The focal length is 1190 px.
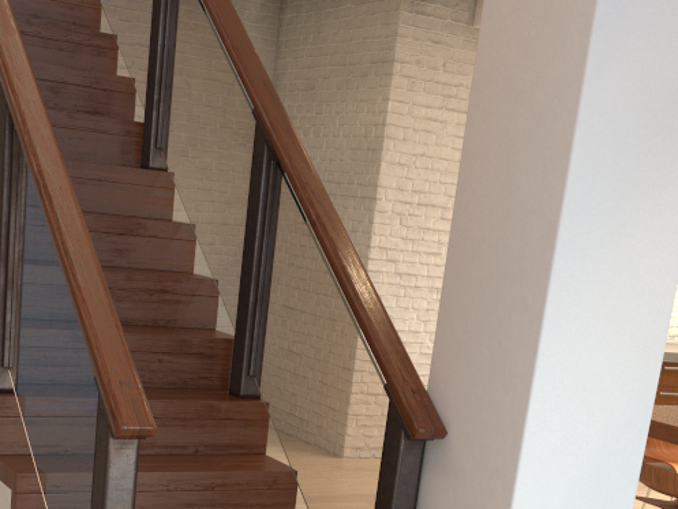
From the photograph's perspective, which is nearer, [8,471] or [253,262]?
[8,471]

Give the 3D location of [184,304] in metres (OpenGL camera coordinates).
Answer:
(-0.59, -0.19, -4.60)

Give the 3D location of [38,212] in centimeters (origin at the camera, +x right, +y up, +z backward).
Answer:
(-88, 12, -358)

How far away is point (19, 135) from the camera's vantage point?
361 cm

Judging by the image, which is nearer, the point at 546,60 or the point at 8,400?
the point at 546,60

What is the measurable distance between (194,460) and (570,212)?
161cm

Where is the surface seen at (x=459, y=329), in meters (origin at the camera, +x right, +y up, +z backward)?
(0.33, -0.21, -3.39)

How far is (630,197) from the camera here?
3.20 m

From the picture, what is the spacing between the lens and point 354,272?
12.3 ft

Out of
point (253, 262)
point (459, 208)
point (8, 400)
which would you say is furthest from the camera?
point (253, 262)

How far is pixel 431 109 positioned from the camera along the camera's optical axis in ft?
26.5

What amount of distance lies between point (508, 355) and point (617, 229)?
0.41 meters

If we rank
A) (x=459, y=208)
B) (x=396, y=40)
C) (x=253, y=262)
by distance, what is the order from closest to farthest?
(x=459, y=208) → (x=253, y=262) → (x=396, y=40)

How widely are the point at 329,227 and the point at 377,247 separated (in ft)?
13.4

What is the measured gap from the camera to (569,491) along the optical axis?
3.21 metres

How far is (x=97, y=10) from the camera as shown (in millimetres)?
5903

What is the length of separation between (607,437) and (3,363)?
189 cm

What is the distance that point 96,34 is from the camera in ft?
18.5

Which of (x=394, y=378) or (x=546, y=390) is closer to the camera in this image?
(x=546, y=390)

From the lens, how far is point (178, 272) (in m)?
4.84

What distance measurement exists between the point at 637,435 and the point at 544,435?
335 millimetres

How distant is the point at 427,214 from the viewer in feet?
26.7

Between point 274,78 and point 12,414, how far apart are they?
574 centimetres
